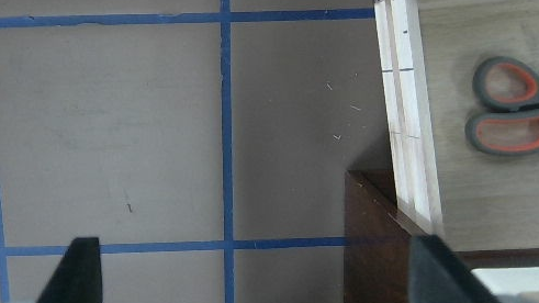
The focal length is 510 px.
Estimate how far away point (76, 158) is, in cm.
51.9
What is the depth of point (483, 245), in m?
0.400
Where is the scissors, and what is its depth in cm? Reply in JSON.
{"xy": [523, 127], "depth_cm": 39.6}
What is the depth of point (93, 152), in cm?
51.8
